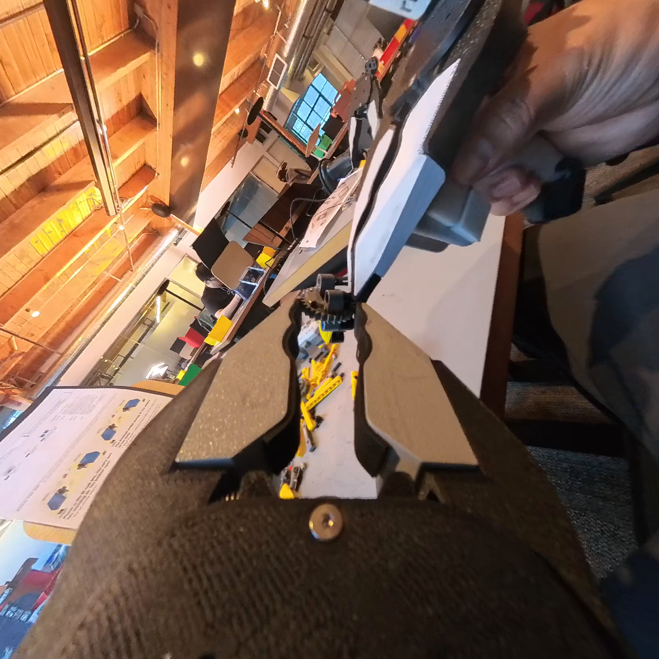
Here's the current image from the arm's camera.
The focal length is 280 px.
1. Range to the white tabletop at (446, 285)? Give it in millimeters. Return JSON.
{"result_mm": 303}
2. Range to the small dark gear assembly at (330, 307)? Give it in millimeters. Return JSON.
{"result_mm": 132}
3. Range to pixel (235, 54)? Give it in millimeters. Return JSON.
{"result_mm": 4709}
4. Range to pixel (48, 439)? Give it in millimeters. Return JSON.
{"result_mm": 604}
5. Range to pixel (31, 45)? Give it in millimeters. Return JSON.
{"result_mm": 2576}
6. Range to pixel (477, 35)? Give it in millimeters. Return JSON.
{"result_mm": 103}
